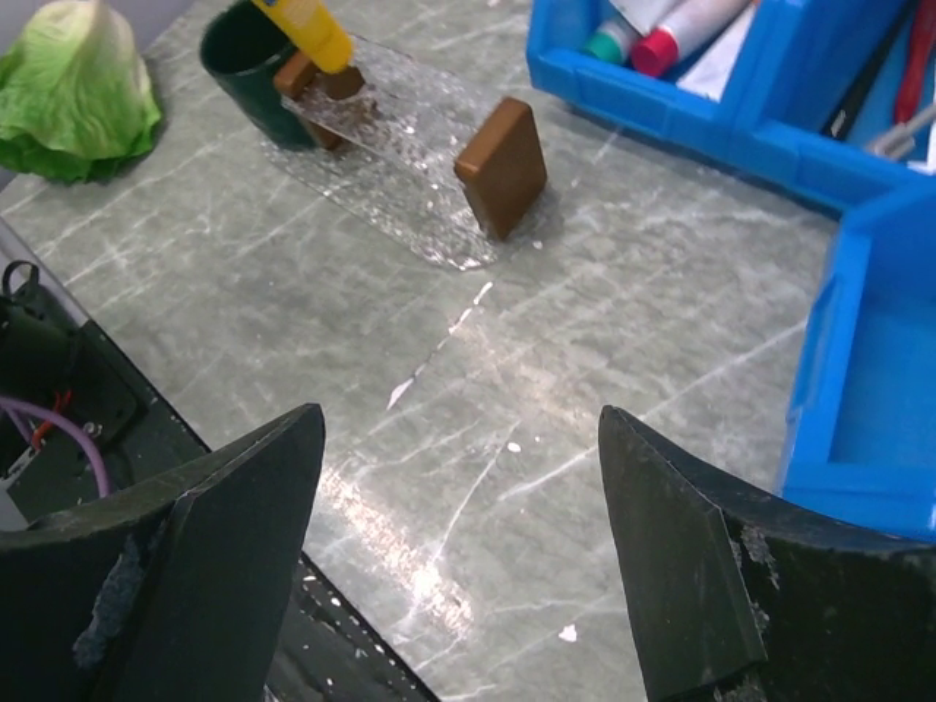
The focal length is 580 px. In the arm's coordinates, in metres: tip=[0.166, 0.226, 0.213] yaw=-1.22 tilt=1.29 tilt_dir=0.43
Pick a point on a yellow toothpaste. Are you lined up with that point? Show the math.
Yellow toothpaste: pixel (313, 32)
Going straight down, the gripper lands at: (568, 516)
Error right in the image ≈ -0.126 m
Error up in the image ≈ 0.279 m
Image right, in the arm's axes = (cos(yaw), sin(yaw)) = (cos(-1.22), sin(-1.22)) = (0.344, -0.939)
Image up, in the arm's axes = (-sin(yaw), cos(yaw)) = (0.939, 0.344)
Move = error right × image right + error up × image up = -0.126 × (0.344, -0.939) + 0.279 × (0.939, 0.344) = (0.219, 0.214) m
Target = tip + move = (0.166, 0.226) + (0.219, 0.214) = (0.385, 0.440) m
Length of the move = √(0.219² + 0.214²) = 0.306 m
Lined up (within 0.02 m)? 0.306 ≥ 0.02, so no
